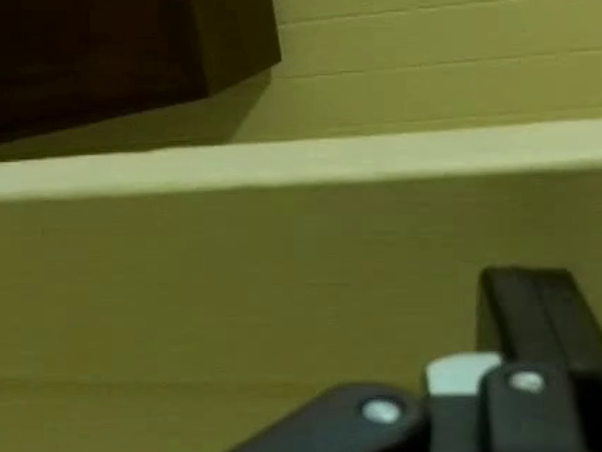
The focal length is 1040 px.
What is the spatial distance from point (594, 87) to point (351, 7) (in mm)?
358

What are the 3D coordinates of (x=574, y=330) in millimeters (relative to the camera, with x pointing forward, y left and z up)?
(143, -38, -14)

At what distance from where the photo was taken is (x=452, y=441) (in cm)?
12.4

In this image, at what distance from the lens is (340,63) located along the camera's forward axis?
150.4cm

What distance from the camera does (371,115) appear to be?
1507mm

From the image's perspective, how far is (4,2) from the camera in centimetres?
116.4

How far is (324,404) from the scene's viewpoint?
0.123 metres

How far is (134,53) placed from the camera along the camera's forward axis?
1239 millimetres

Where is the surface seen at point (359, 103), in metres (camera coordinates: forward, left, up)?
(1.507, -0.086, 0.179)

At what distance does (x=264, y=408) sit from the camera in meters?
0.223

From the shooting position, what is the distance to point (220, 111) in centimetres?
157.6

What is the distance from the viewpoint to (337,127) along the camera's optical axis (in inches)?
60.09

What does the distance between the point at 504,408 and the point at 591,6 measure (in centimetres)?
134.3

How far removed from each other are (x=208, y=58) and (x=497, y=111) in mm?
422

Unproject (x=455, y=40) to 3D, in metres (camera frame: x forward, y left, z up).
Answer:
(1.443, -0.215, 0.259)
